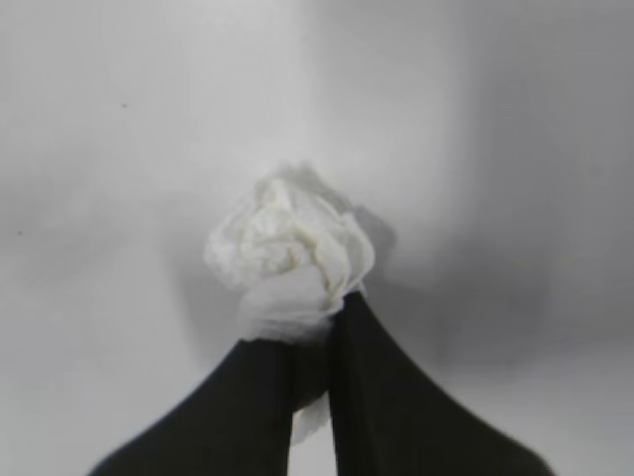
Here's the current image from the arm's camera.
Question: How far would I have to move to get from the spot at 156,379 to the spot at 102,269 in a straight line, in inches?
Answer: 1.6

Question: How far back from the lens is the spot at 223,317, in inches?
Answer: 5.2

Question: The spot at 556,148 to the spot at 119,58, how far, in inches?
Answer: 3.7

Question: What's the depth of the spot at 102,269 in this frame, in inches?
Answer: 5.1

